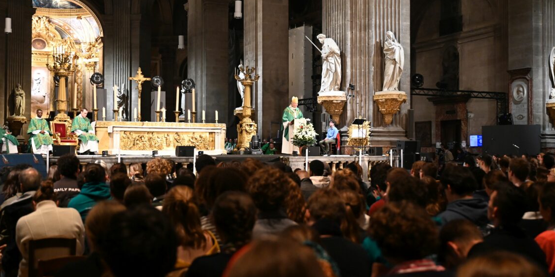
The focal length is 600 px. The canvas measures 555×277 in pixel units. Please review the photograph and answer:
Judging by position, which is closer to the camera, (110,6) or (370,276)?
(370,276)

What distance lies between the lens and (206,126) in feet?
57.3

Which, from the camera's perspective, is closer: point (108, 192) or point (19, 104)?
point (108, 192)

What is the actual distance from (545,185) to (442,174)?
1156 mm

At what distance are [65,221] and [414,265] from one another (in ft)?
8.74

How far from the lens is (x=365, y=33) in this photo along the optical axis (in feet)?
54.7

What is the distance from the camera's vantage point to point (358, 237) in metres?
3.73

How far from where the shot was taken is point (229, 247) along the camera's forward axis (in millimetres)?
2930

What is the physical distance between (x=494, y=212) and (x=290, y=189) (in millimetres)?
1244

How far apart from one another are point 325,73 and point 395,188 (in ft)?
42.2

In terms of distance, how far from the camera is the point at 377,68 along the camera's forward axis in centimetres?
1671

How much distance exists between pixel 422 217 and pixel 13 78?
92.4 feet

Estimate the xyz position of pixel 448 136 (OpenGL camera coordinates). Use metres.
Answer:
(7.66, 0.09, -27.12)

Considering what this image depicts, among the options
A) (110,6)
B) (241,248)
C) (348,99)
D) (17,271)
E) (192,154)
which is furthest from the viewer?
(110,6)

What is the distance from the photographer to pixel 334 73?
54.9 feet

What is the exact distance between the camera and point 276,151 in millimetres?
19037

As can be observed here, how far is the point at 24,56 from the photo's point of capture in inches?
1115

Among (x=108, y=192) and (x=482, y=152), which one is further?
(x=482, y=152)

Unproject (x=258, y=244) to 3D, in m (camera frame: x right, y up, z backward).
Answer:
(-0.05, -0.27, -1.52)

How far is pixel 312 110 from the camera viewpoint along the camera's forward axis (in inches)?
869

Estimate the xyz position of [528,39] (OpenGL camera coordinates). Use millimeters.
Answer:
(9032, 3576, -21803)

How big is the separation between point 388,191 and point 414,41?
2617 cm

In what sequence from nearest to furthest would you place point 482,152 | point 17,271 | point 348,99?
point 17,271
point 348,99
point 482,152
